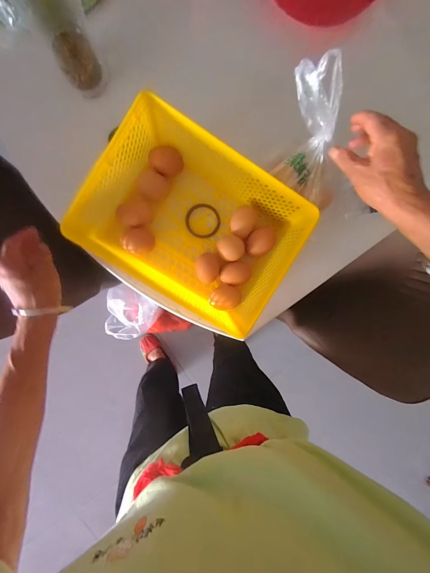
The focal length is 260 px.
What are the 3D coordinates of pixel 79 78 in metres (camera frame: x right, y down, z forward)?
(-0.204, -0.314, 0.388)

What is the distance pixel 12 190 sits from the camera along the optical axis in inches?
27.06

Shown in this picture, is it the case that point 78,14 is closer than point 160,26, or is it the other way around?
point 78,14

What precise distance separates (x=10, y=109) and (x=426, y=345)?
2.800 ft

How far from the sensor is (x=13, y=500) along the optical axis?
264 millimetres

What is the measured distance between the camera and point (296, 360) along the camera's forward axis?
1.11 meters

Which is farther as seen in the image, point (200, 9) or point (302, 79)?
point (200, 9)

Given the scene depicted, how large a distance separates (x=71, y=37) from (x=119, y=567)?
581mm

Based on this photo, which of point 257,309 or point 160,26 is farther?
point 160,26

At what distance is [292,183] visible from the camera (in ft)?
1.23

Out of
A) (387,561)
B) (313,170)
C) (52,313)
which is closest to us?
(387,561)

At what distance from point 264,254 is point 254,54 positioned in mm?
391

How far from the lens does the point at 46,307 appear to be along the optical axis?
0.31 metres

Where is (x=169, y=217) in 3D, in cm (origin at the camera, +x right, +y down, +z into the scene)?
(-7.8, -11.8, 43.8)

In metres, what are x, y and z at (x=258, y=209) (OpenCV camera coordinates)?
(0.074, -0.130, 0.436)

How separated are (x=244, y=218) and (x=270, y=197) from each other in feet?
0.18

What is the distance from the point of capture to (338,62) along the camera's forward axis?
0.29 metres

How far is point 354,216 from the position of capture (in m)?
0.44

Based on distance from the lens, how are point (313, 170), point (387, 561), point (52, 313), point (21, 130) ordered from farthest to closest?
point (21, 130) → point (313, 170) → point (52, 313) → point (387, 561)

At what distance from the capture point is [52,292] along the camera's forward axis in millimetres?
320

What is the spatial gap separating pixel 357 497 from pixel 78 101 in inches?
25.40

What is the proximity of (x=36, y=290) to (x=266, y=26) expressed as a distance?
0.58 metres

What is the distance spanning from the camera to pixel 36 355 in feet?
1.02
